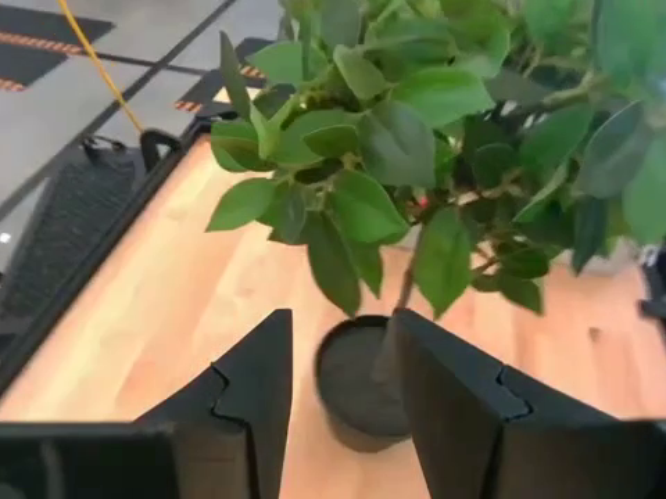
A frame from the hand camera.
Along the viewing direction, how far away is the point at (163, 196)? About 69 centimeters from the camera.
Which lies at the greater depth: the point at (196, 320) or the point at (658, 287)? Looks like the point at (658, 287).
Need depth of the point at (568, 336) from the camera. Close to 59 centimeters.
